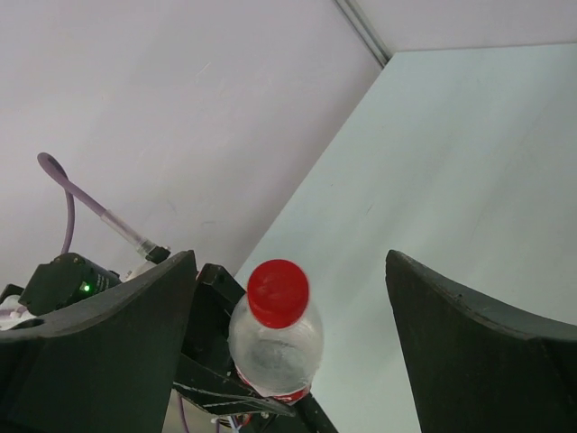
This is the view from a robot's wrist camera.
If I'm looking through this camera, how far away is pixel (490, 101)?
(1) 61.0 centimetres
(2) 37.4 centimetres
1
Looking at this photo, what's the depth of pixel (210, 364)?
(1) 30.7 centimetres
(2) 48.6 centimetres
1
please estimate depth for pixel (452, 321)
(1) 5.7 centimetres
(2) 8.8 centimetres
2
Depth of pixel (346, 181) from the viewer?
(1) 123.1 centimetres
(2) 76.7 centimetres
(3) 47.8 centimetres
2
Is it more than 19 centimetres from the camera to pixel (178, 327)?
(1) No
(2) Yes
1
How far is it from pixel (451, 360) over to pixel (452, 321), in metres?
0.010 metres
